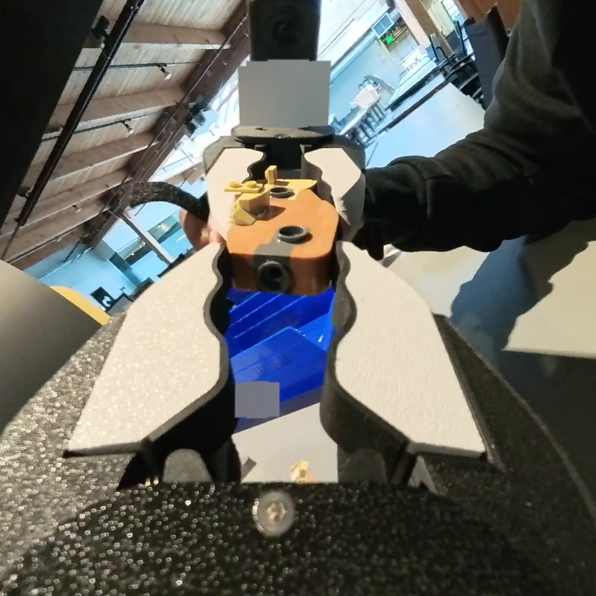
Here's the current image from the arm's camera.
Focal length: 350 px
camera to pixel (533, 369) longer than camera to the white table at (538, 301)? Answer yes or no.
No.
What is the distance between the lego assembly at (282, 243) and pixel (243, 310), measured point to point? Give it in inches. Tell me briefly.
Somewhere around 22.6 in.
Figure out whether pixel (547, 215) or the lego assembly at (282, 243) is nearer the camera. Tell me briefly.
Pretty sure it's the lego assembly at (282, 243).
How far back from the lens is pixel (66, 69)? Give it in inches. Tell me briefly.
Depth: 79.7 in.
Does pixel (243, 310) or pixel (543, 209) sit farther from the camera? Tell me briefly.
I'd go with pixel (243, 310).
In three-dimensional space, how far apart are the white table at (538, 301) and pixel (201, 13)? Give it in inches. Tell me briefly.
Around 236.2 in.
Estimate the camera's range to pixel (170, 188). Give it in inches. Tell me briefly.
Pixel (170, 188) sits about 7.4 in away.
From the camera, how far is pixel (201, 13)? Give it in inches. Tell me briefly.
Roughly 177.5 in from the viewpoint.
